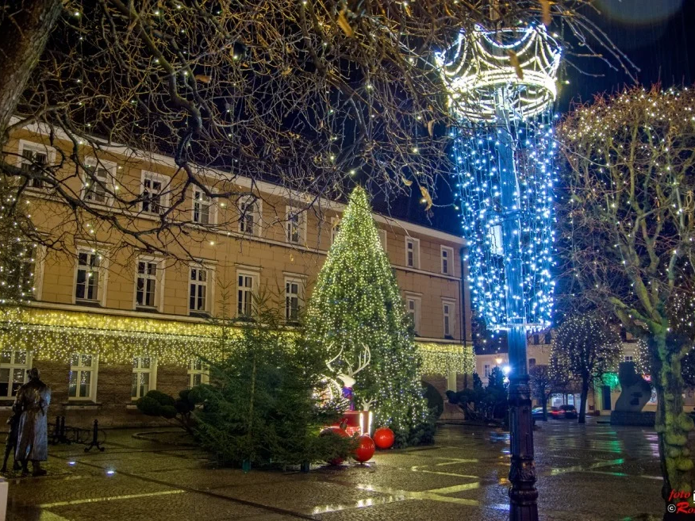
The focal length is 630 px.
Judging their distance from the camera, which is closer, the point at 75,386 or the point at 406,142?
the point at 406,142

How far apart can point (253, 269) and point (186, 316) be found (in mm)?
4348

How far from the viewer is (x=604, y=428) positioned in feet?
117

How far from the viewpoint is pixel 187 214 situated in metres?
27.2

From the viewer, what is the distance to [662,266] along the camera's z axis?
22.4 meters

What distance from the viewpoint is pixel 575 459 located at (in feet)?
58.6

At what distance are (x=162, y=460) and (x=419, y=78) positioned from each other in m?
12.3

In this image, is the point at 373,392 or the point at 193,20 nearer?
the point at 193,20

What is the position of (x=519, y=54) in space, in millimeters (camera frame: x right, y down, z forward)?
(2147, -2579, 7938)

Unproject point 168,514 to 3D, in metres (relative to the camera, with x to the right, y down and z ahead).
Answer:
(-2.62, 3.72, 9.21)

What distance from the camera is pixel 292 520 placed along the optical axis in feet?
29.4

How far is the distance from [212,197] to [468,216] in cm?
371

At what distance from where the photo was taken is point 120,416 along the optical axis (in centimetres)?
2616

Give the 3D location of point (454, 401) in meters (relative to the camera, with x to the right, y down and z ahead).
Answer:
(6.17, 8.17, 36.65)

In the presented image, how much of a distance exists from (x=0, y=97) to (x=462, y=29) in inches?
192

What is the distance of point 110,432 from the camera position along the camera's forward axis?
941 inches

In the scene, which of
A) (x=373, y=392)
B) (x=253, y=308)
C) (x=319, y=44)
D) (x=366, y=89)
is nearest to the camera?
(x=366, y=89)

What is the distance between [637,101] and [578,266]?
4.33 m

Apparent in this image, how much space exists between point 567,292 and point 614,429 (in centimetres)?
1807

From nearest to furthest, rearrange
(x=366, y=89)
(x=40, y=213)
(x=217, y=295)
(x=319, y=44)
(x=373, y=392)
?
1. (x=366, y=89)
2. (x=319, y=44)
3. (x=373, y=392)
4. (x=40, y=213)
5. (x=217, y=295)

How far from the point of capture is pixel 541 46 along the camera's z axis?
7978 millimetres

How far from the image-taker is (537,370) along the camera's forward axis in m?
64.8

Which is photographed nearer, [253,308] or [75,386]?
[253,308]
